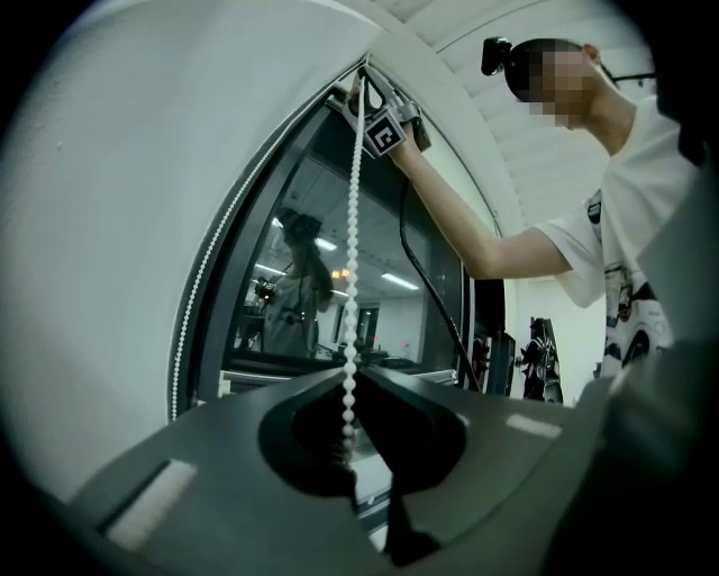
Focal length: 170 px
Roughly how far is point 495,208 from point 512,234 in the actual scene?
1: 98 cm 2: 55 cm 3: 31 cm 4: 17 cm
2
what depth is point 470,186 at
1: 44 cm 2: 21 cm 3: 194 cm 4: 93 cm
4
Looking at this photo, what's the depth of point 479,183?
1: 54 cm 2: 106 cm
2
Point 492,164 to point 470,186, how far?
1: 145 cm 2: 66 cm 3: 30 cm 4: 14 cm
3
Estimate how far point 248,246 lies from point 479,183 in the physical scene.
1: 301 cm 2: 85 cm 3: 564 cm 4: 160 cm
4
